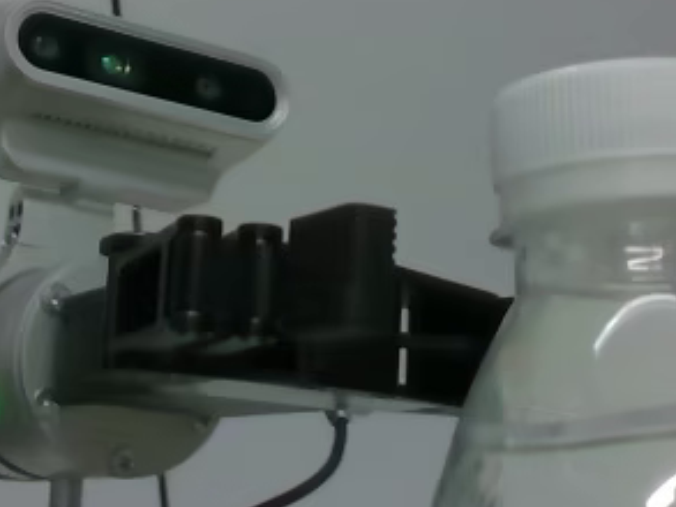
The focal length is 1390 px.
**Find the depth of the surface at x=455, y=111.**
75.3 centimeters.

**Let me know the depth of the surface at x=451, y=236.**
Approximately 76.4 centimeters.

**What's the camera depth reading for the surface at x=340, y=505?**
It's roughly 79.2 centimeters from the lens.

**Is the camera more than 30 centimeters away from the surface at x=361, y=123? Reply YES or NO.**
YES

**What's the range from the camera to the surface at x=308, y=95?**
About 73.9 centimeters.

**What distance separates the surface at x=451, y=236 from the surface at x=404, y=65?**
That's roughly 9.7 centimeters.

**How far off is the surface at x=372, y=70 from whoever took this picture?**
Roughly 74.2 centimeters from the viewpoint.

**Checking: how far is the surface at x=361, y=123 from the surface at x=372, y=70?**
About 2.9 centimeters, straight-line.

